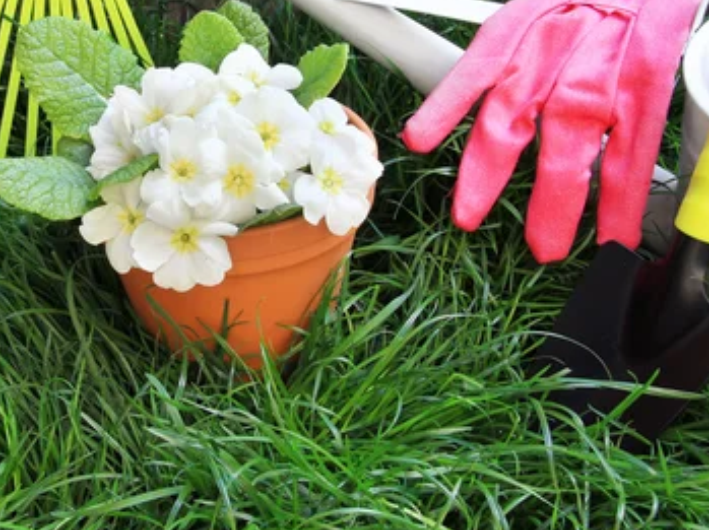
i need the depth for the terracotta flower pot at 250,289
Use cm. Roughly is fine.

100 centimeters

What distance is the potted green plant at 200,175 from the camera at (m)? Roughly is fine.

0.96 meters

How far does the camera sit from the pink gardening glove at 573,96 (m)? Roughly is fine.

1.07 meters

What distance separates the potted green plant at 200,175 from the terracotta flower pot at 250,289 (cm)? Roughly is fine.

8 centimeters

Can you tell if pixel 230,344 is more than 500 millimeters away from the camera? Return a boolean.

True

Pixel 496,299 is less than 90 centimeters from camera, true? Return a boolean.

False

